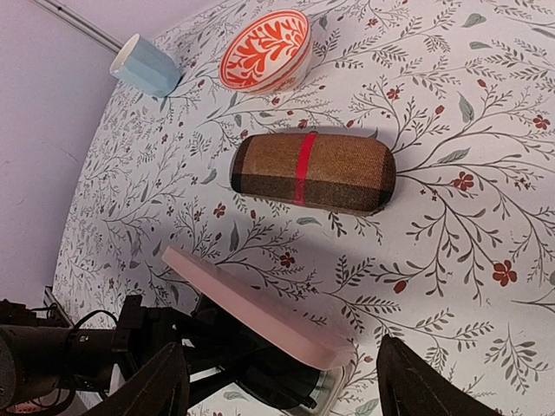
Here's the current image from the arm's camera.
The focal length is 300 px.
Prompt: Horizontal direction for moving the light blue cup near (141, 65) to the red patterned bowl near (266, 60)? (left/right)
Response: Right

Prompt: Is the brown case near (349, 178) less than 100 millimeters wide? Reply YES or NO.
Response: YES

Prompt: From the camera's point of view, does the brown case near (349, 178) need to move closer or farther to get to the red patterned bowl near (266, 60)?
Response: Farther

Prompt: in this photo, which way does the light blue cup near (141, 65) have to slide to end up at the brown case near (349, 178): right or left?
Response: Right

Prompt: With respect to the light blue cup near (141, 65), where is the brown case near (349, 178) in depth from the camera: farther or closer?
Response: Closer

